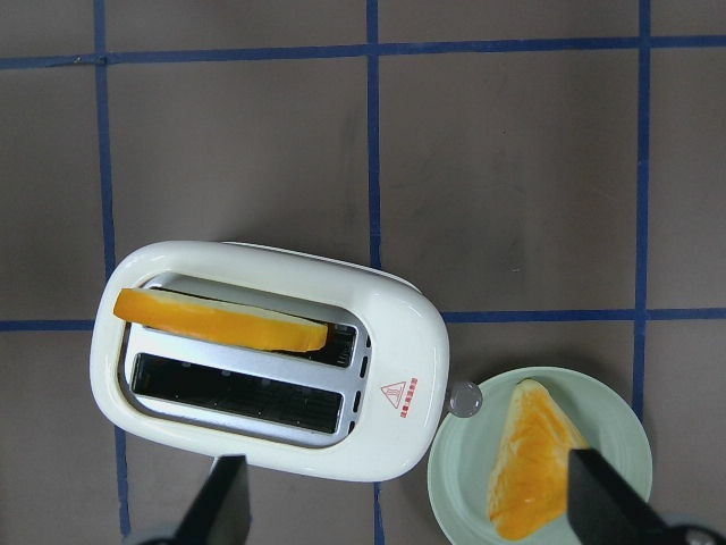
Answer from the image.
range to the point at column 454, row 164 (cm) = 47.1
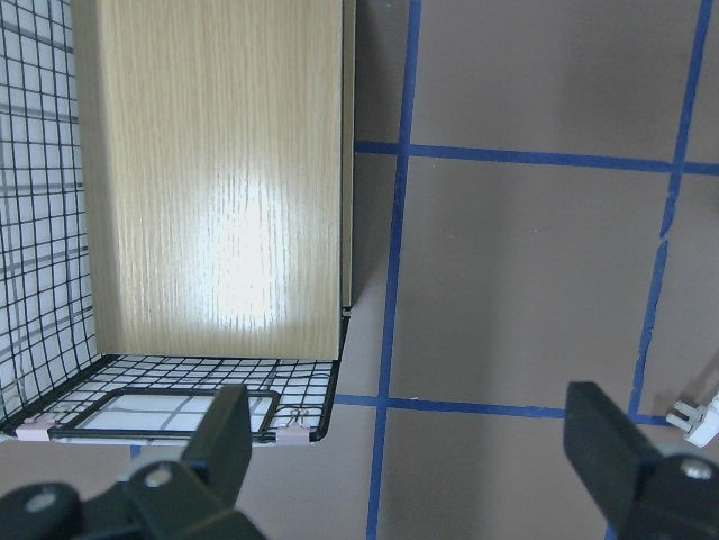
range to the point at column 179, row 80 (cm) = 39.3
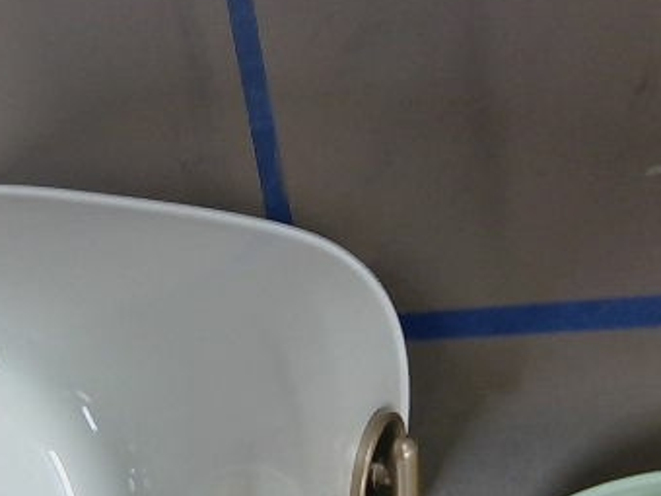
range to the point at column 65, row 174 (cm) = 36.5
